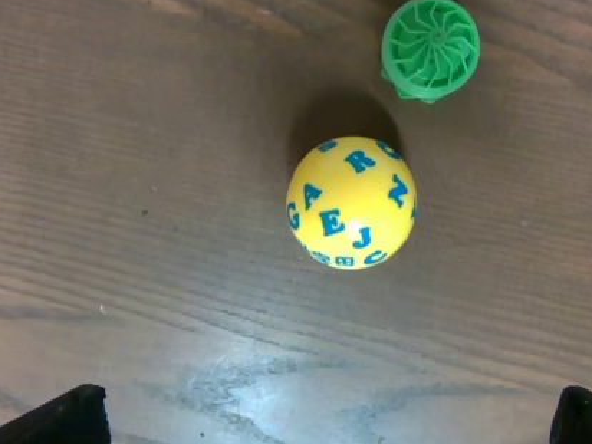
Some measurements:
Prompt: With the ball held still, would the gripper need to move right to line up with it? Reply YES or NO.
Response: YES

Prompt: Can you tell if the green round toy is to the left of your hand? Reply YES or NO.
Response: NO

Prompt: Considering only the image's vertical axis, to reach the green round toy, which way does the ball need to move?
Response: up

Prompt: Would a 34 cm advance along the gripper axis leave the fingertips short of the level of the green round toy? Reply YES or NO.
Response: NO

